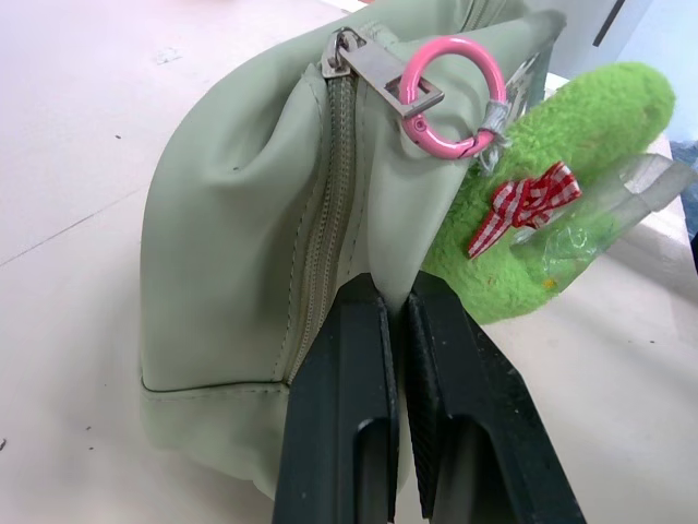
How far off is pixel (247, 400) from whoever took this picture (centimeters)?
11.5 centimeters.
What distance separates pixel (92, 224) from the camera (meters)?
0.238 meters.
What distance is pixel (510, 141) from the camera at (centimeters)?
9.9 centimeters.
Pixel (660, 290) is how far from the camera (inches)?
12.3 inches.
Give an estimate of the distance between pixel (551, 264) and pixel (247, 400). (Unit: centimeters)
9.3 centimeters.
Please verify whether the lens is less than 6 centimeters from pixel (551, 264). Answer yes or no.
No.
